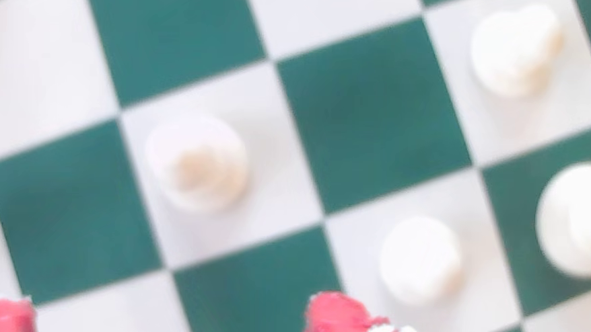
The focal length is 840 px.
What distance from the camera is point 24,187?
18.1 cm

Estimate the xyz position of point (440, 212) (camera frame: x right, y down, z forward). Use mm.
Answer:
(32, 10, 178)

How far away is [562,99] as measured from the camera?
178 mm

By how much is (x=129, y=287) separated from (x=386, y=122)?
0.219ft

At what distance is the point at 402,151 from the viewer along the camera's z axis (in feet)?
0.59

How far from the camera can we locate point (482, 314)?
0.18 m

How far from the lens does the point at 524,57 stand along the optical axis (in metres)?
0.15

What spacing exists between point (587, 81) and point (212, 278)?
3.76 inches

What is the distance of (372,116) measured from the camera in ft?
0.59

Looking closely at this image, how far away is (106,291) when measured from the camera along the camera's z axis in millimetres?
180

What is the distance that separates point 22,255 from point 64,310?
16 mm

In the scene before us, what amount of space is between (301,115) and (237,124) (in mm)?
14

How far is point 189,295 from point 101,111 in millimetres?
45

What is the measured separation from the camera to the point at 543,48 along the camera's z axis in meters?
0.15

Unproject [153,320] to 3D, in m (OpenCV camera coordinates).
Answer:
(-0.031, 0.034, 0.179)

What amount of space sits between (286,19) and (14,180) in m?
0.07

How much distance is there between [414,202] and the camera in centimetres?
17.9

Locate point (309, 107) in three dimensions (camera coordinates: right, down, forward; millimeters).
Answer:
(3, -13, 180)
